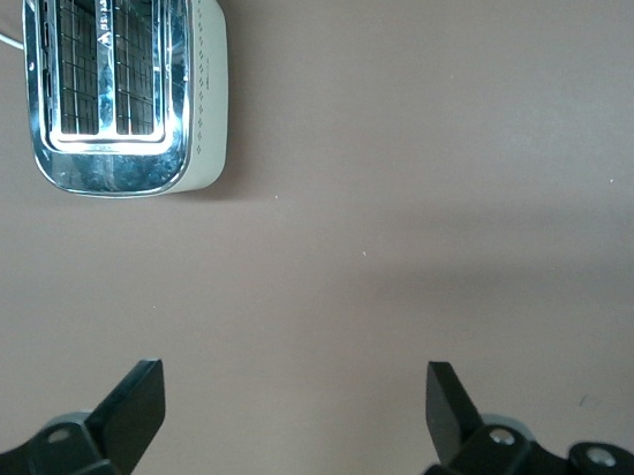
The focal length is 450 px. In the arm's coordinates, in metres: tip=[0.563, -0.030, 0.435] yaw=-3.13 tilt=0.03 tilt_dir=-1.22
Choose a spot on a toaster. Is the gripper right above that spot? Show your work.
Toaster: pixel (123, 19)
Going straight down, the gripper lands at: (319, 245)
Gap right in the picture ≈ -0.182 m
Gap up in the picture ≈ 0.245 m
Picture right, in the arm's axes = (cos(yaw), sin(yaw)) = (cos(-3.13), sin(-3.13)) = (-1.000, -0.012)
Picture up, in the arm's axes = (-sin(yaw), cos(yaw)) = (0.012, -1.000)
Move = gap right × picture right + gap up × picture up = -0.182 × (-1.000, -0.012) + 0.245 × (0.012, -1.000) = (0.185, -0.243) m
New position = tip + move = (0.563, -0.030) + (0.185, -0.243) = (0.748, -0.273) m
Distance to move = √(0.185² + (-0.243)²) = 0.305 m
Lined up (within 0.02 m)? 0.305 ≥ 0.02, so no
